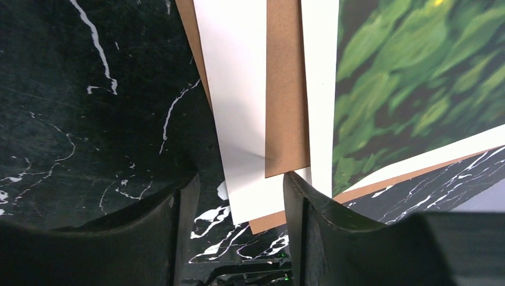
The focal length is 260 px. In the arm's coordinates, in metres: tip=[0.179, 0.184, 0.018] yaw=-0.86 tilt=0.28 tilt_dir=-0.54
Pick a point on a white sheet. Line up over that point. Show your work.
White sheet: at (232, 89)
Where the gripper would land: (236, 168)
Offset right in the picture ≈ 0.000 m
Offset up in the picture ≈ 0.055 m
Picture right, in the arm's axes = (cos(yaw), sin(yaw)) = (cos(-0.86), sin(-0.86)) = (0.652, -0.758)
Picture up, in the arm's axes = (-sin(yaw), cos(yaw)) = (0.758, 0.652)
Move = offset right × picture right + offset up × picture up = 0.000 × (0.652, -0.758) + 0.055 × (0.758, 0.652) = (0.042, 0.036) m
Target = tip + move = (0.179, 0.184) + (0.042, 0.036) = (0.221, 0.220) m
Length of the move = √(0.042² + 0.036²) = 0.055 m
Already lined up (within 0.02 m)? 0.055 ≥ 0.02, so no
